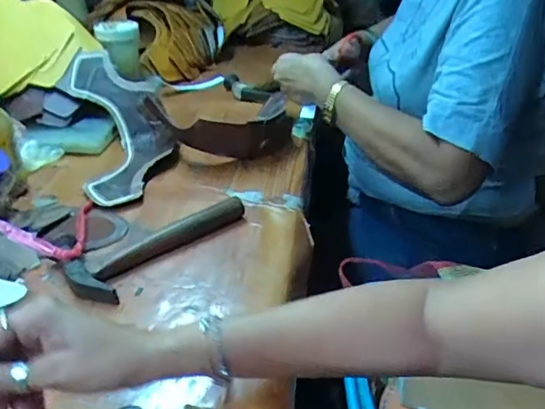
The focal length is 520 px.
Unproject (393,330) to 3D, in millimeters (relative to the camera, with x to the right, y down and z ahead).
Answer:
(91, 94, 389)

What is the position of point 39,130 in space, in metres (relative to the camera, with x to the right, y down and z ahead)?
(-0.372, -0.119, 0.832)

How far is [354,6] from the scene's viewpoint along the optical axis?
1.507 meters

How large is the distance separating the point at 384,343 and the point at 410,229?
47.9cm

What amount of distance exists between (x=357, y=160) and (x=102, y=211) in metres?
0.412

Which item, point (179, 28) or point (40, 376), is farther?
point (179, 28)

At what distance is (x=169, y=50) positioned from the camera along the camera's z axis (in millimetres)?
1105

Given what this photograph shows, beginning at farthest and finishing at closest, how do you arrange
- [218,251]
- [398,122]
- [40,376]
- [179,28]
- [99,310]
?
[179,28] > [398,122] > [218,251] > [99,310] > [40,376]

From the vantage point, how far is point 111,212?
26.01 inches

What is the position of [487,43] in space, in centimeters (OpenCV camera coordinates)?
(24.9, -18.6, 60.5)

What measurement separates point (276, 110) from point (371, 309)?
521 mm

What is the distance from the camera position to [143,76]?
1.034 metres

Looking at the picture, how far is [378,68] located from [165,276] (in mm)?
503

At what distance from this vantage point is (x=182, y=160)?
79.6cm

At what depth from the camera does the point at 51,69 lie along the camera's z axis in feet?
2.818

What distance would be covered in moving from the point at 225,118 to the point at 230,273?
0.437 meters

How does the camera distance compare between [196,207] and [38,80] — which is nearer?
[196,207]

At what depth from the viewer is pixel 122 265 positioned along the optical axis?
1.835 ft

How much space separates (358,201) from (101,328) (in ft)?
2.051

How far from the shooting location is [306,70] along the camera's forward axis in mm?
727

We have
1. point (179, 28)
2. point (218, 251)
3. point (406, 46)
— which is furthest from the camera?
point (179, 28)

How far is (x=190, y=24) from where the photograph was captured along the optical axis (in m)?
1.207

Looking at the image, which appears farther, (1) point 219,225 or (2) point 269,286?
(1) point 219,225
